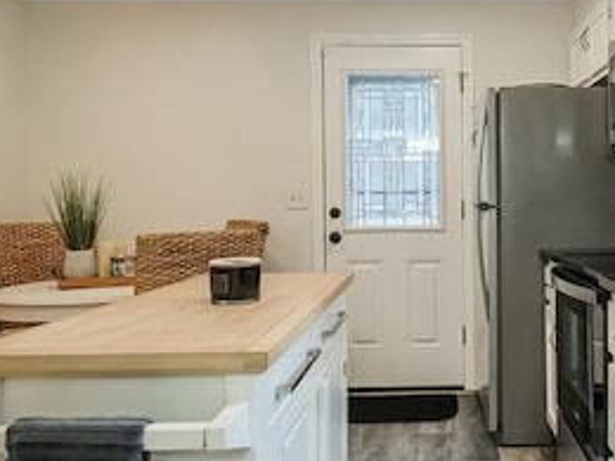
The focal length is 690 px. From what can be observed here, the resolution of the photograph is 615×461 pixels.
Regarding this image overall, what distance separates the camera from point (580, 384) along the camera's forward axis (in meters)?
2.22

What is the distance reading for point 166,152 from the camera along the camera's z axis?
433 cm

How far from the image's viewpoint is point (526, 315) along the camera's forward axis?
3078 millimetres

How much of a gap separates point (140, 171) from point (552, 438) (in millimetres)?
2796

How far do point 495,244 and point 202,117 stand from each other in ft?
6.63

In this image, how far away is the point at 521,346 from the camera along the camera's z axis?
10.1ft

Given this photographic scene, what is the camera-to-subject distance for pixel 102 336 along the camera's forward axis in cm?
129

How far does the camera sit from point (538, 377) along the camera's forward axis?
3.06 m

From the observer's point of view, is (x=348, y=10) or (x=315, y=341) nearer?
(x=315, y=341)

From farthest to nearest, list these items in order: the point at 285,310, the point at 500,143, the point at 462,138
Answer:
the point at 462,138
the point at 500,143
the point at 285,310

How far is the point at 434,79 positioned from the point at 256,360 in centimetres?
323

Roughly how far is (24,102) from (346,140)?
188cm

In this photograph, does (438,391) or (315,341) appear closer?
(315,341)

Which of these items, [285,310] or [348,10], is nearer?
[285,310]

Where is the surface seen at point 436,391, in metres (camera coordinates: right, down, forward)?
(0.79, 0.96, 4.03)

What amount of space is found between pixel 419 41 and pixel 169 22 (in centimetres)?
148

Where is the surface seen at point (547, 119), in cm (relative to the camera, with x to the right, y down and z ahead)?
(112, -52, 301)

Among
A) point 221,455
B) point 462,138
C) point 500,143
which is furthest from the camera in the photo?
point 462,138

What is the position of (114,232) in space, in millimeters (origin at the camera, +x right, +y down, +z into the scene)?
(-1068, 16, 4374)

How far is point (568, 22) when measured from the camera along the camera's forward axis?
386cm

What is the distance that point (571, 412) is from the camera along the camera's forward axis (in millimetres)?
2395

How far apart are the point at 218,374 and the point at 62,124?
3651 mm

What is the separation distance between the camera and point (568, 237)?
9.88 feet
